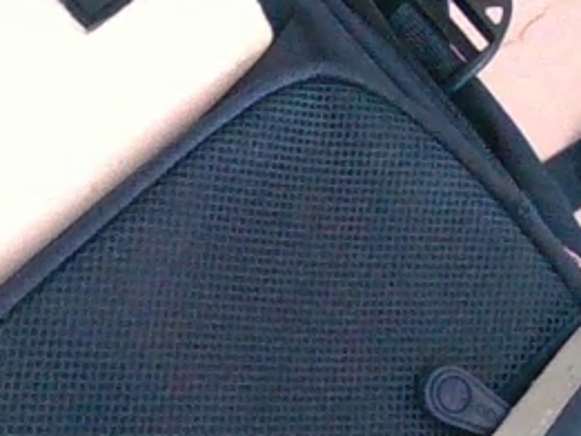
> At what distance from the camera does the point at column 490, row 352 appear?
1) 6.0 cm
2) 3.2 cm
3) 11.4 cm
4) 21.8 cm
4
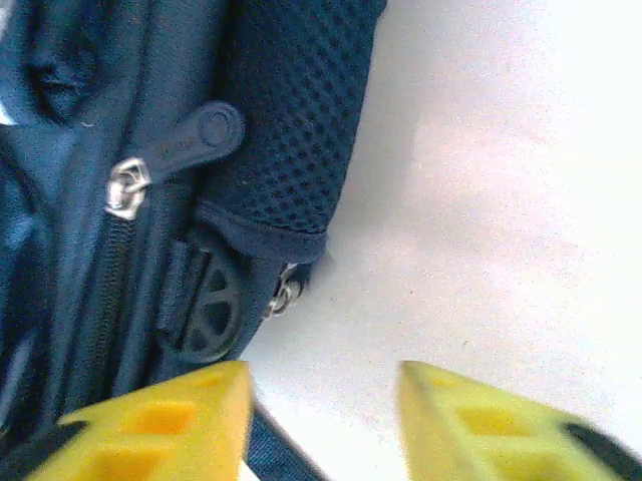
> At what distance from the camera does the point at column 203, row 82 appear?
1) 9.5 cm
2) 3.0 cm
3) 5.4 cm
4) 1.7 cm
1
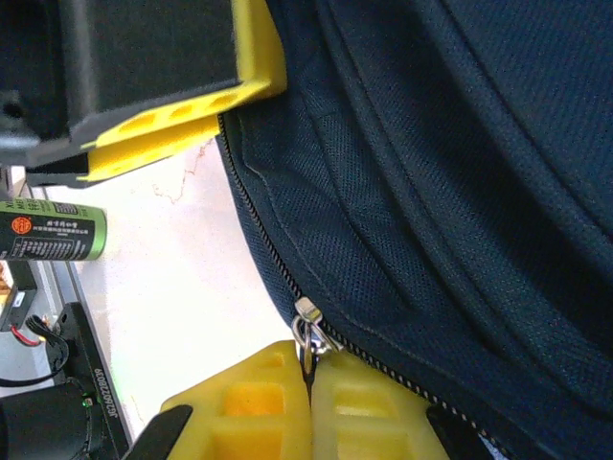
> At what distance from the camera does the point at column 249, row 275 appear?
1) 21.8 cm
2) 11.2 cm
1
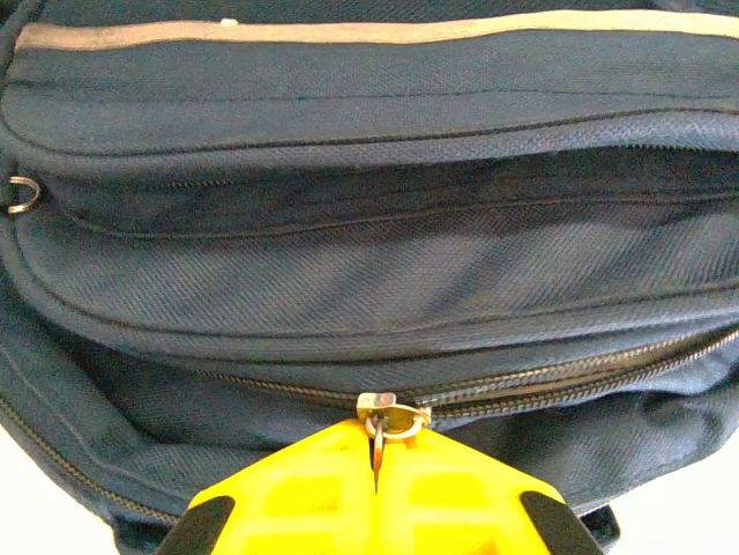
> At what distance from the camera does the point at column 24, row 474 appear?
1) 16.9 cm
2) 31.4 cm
1
